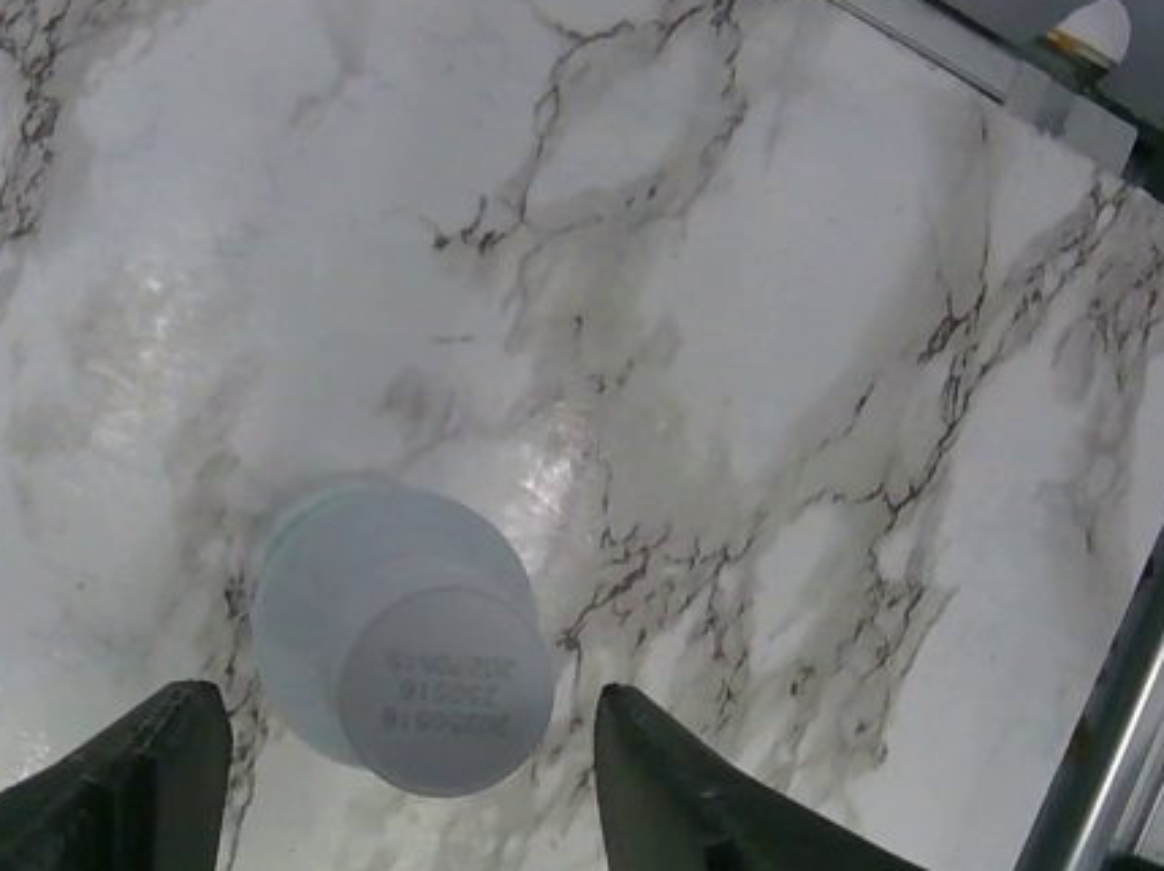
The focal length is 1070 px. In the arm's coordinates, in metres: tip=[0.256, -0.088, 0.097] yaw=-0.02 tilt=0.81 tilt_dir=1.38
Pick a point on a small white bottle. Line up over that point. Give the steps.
Small white bottle: at (400, 652)
Going straight down, the gripper lands at: (406, 716)
Gap right in the picture ≈ -0.002 m
Gap up in the picture ≈ 0.011 m
Picture right, in the arm's axes = (cos(yaw), sin(yaw)) = (cos(-0.02), sin(-0.02)) = (1.000, -0.020)
Picture up, in the arm's axes = (-sin(yaw), cos(yaw)) = (0.020, 1.000)
Move = gap right × picture right + gap up × picture up = -0.002 × (1.000, -0.020) + 0.011 × (0.020, 1.000) = (-0.002, 0.011) m
Goal = tip + move = (0.256, -0.088) + (-0.002, 0.011) = (0.254, -0.077) m
Length of the move = √((-0.002)² + 0.011²) = 0.011 m
Lined up already (within 0.02 m)? 0.011 < 0.02, so yes
